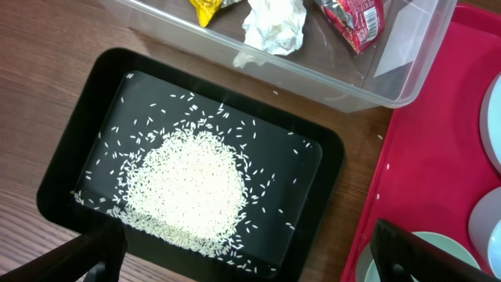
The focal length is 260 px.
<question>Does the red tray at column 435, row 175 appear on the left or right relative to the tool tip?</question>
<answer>right</answer>
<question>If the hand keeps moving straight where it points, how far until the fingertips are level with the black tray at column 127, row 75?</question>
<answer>~22.0cm</answer>
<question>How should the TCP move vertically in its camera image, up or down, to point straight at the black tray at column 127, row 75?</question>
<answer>up</answer>
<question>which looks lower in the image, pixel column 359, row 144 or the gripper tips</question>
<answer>the gripper tips</answer>
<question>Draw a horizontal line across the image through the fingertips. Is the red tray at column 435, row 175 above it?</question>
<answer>yes</answer>
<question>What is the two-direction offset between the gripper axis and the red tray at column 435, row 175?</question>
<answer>21.6cm to the right; 9.3cm down</answer>
